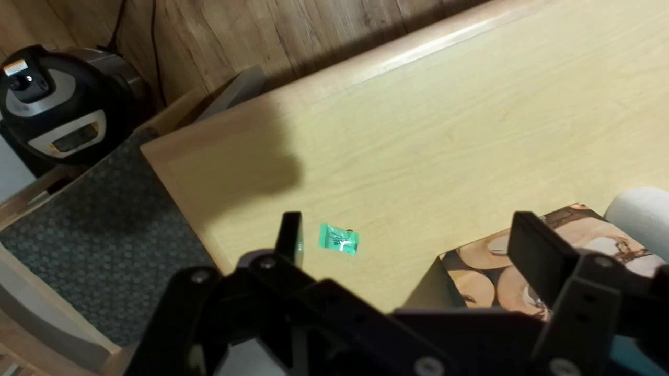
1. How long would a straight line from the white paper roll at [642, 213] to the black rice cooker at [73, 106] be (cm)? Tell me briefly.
Estimated: 109.4 cm.
